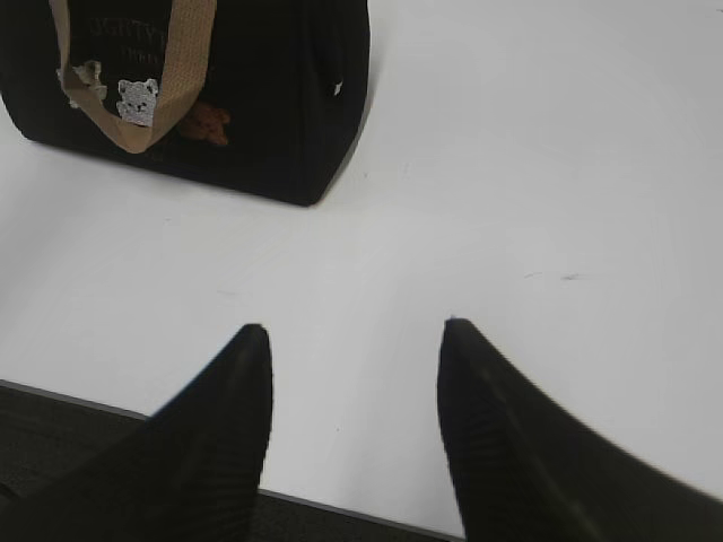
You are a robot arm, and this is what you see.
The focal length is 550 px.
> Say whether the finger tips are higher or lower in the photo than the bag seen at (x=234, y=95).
lower
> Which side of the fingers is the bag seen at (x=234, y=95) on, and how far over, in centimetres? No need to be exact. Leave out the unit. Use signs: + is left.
8
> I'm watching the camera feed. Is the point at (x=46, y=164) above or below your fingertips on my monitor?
above
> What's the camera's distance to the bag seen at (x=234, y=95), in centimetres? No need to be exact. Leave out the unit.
36
